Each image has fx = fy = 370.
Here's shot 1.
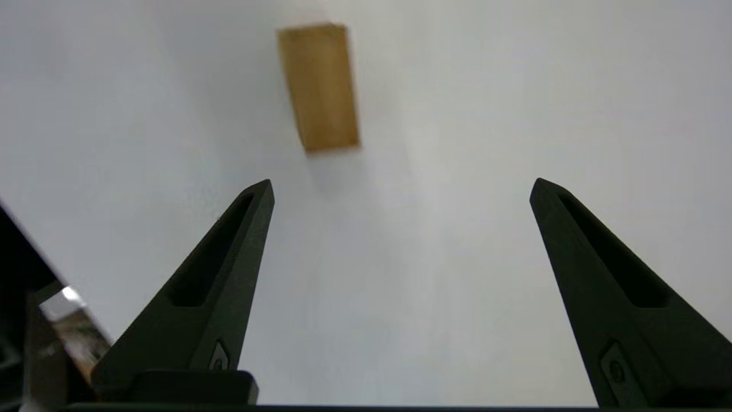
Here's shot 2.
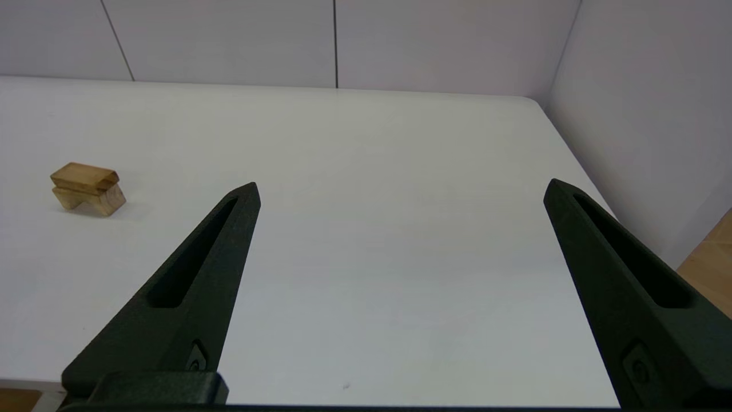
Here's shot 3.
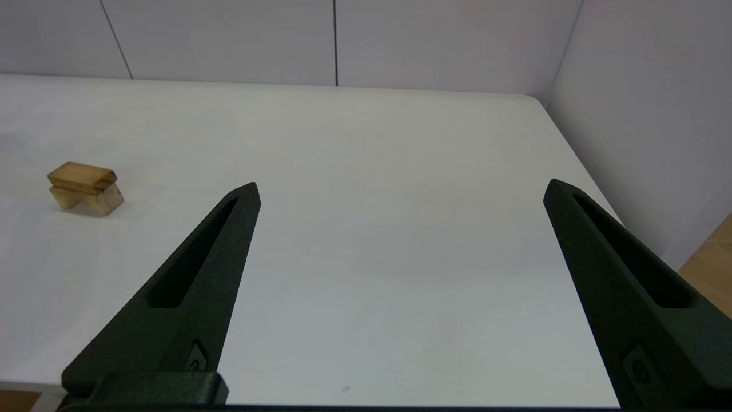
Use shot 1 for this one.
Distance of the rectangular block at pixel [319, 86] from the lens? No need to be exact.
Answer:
0.19 m
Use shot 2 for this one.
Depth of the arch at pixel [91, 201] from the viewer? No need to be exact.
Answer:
0.36 m
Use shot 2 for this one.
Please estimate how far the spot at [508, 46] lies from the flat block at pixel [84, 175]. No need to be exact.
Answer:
0.60 m
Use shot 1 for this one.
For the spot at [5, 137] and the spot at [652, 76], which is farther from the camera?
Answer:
the spot at [652, 76]
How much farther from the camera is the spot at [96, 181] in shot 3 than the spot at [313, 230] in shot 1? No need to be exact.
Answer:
0.08 m
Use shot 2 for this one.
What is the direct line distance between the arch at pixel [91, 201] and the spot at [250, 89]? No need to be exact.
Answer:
0.36 m
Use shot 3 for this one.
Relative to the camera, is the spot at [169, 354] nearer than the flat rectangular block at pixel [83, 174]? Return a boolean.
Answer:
true
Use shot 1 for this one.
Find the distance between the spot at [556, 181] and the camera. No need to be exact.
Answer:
0.29 m
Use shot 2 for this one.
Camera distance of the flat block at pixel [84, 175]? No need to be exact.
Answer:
0.35 m
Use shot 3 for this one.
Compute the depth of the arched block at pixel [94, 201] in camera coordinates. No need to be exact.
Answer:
0.36 m
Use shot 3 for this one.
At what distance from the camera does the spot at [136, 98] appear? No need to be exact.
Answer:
0.62 m
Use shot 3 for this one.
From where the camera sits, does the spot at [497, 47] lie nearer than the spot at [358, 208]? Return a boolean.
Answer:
false
